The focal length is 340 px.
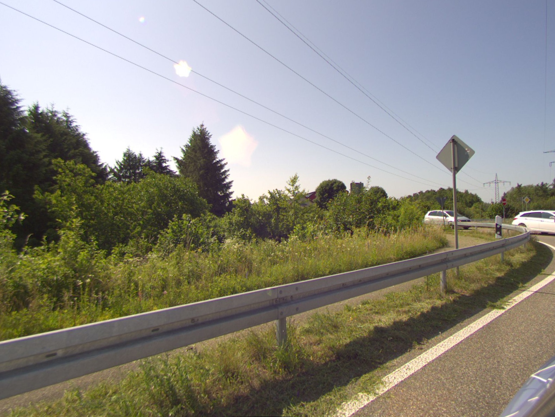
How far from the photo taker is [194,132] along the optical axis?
42.6m

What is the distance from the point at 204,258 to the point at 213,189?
32.3 metres

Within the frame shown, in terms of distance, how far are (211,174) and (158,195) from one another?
18323mm

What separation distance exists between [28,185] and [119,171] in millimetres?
33818

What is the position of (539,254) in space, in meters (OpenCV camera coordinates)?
(8.07, 1.35, 10.90)

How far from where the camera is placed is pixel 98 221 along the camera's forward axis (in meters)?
21.0

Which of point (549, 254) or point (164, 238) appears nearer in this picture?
point (164, 238)

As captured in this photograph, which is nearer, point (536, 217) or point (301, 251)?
point (301, 251)

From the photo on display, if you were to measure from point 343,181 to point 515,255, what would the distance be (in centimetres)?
6305

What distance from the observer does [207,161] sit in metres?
40.6

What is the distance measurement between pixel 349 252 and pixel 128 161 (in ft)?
195

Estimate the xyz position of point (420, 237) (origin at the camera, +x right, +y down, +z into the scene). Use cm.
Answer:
(572, 110, 1404)

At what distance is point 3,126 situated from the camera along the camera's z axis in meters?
24.2

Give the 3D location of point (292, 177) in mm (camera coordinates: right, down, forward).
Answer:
(991, -1971, 22458)

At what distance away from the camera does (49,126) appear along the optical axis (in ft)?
106

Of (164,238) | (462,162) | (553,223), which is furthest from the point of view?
(553,223)

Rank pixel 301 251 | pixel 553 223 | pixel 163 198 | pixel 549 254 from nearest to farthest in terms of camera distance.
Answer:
pixel 301 251
pixel 549 254
pixel 553 223
pixel 163 198

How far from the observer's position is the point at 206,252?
871 cm

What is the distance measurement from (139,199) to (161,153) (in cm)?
4520

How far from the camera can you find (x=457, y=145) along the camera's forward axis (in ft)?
24.0

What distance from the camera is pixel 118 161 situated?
6015cm

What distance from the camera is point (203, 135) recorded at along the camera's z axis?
138 ft

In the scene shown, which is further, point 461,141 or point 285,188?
point 285,188
